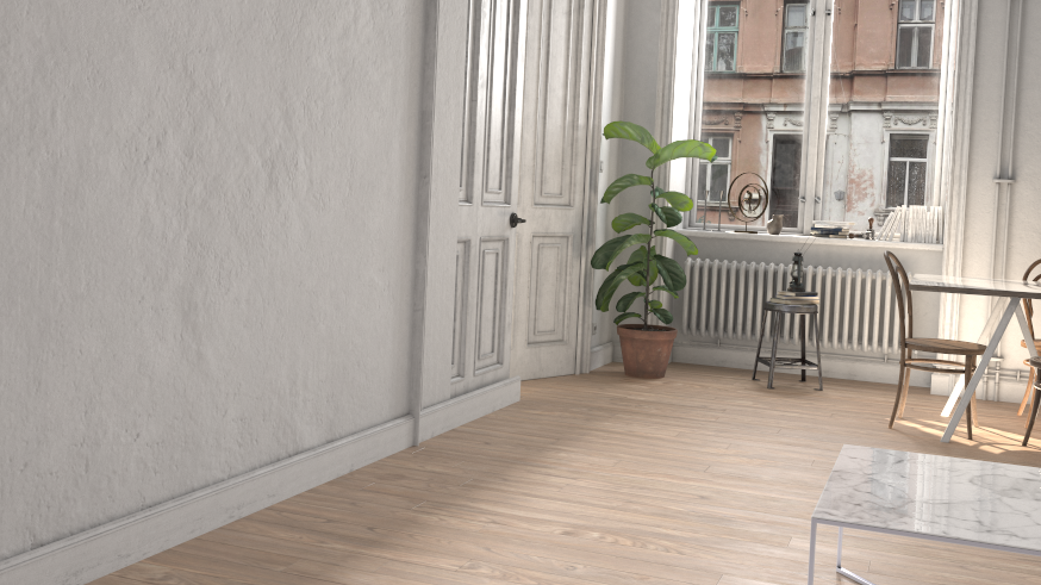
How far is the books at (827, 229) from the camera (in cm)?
720.5
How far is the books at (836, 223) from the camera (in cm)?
720.4
